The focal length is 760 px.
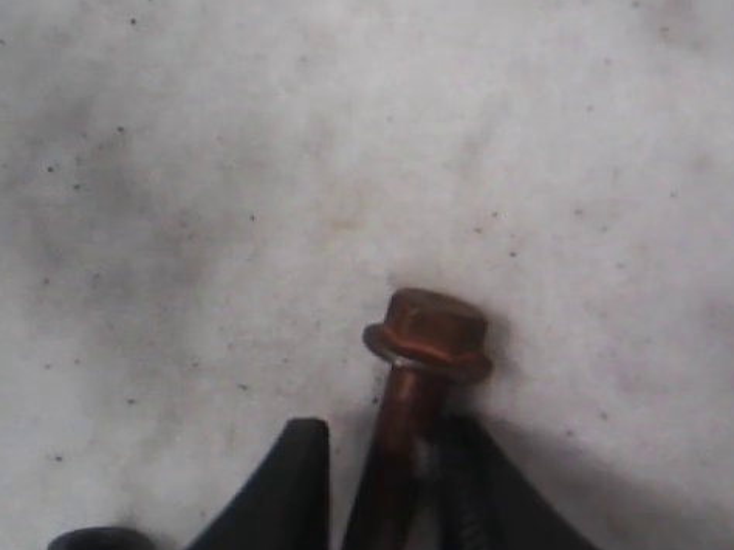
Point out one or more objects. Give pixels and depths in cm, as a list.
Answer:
- copper bolt (429,332): 10.8 cm

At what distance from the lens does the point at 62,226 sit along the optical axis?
0.15 metres

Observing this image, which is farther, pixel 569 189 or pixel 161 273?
pixel 161 273

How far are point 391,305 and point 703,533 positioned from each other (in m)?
0.06

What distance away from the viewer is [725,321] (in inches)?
4.19

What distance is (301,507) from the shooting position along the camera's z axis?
89 millimetres

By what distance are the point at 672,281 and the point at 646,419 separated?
20 millimetres

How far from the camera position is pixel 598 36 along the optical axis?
0.368 feet

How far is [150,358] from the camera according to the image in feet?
0.47

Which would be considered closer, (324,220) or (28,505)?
(324,220)

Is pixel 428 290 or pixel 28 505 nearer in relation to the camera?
pixel 428 290

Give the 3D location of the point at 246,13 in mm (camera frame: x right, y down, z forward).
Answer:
(-21, -46, 134)

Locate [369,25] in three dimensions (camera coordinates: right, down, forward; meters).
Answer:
(0.000, -0.041, 0.125)

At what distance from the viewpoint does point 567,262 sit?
114 mm

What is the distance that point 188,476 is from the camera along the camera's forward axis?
0.14m

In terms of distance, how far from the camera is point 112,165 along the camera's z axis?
0.475 feet

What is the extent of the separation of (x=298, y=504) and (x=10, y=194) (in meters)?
0.10

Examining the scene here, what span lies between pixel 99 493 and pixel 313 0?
99 millimetres
